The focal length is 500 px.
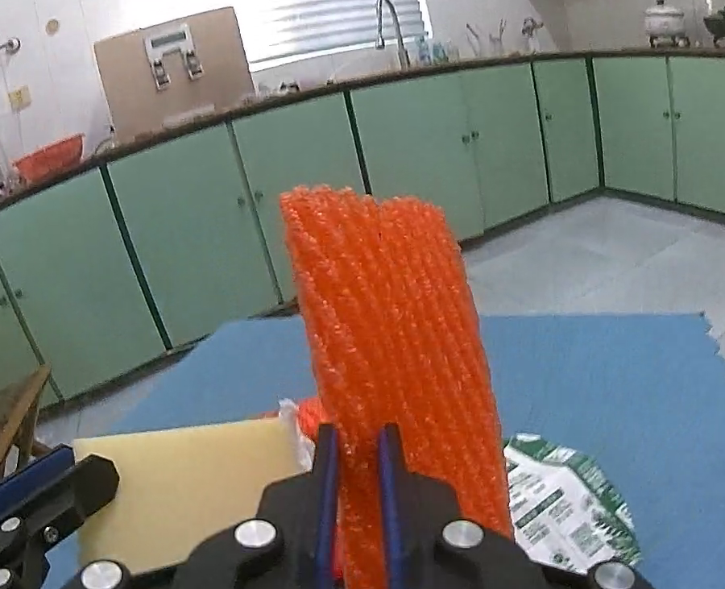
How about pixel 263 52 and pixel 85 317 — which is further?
pixel 263 52

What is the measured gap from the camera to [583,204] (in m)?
2.225

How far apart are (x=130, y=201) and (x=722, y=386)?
1.532 metres

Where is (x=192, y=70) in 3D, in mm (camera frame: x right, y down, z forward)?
(-595, -795, 1541)

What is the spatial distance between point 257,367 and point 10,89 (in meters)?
1.851

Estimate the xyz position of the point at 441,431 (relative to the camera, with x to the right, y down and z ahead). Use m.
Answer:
(0.022, 0.038, 0.133)

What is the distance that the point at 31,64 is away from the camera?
1.481 metres

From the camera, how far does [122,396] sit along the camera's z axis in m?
1.504

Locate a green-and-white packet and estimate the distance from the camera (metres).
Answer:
(566, 502), 0.227 metres

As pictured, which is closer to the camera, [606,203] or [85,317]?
[85,317]

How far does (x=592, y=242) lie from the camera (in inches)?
71.25

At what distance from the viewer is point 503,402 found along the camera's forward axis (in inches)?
14.42

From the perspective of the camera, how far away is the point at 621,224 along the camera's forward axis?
191.9cm

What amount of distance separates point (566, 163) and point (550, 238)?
0.478 meters

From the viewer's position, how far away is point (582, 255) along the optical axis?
1.727 m

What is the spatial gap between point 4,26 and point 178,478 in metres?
2.158

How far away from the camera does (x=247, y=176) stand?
61.13 inches

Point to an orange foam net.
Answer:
(397, 357)

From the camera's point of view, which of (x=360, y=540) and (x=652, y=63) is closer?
(x=360, y=540)
